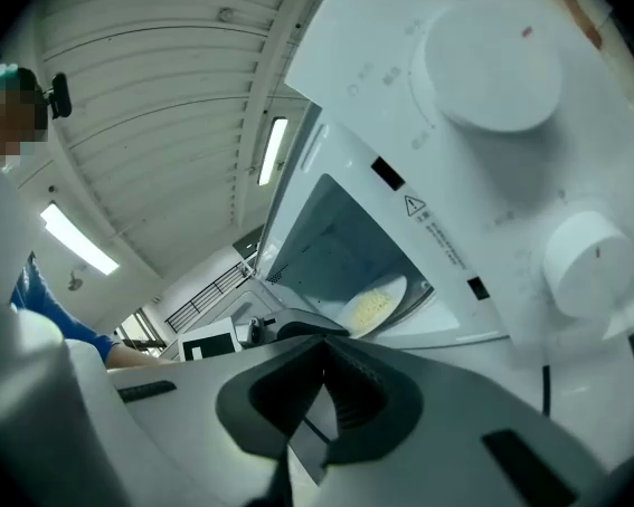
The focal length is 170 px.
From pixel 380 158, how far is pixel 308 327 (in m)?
0.202

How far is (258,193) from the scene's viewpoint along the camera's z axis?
306.6cm

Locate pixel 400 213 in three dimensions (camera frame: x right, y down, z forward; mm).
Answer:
(54, -26, 100)

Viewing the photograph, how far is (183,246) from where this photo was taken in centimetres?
258.4

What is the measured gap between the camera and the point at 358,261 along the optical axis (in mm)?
473

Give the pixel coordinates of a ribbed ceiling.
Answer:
(153, 96)

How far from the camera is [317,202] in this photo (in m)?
0.158

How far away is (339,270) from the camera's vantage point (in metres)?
0.440

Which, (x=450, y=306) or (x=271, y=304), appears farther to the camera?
(x=271, y=304)

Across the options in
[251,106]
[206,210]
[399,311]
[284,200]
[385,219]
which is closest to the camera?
[385,219]

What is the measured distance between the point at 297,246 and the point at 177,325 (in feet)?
18.444

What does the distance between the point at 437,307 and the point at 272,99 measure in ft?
8.429

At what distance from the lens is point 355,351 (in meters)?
0.080

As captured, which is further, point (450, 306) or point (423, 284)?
point (423, 284)

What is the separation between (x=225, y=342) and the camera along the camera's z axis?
0.494ft

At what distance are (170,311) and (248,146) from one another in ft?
15.501

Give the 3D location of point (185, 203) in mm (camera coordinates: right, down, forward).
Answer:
(-1865, -699, 1994)

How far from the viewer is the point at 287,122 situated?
2.173m
